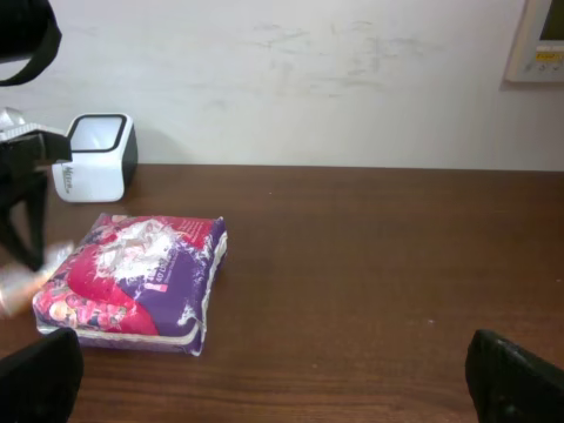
- In this image, is point (511,311) over 750 mm away from the camera? Return a boolean.
= false
- In this image, is point (176,148) over 800 mm away from the camera? Return a boolean.
= false
- In this image, is point (113,95) over 300 mm away from the camera? Return a boolean.
= true
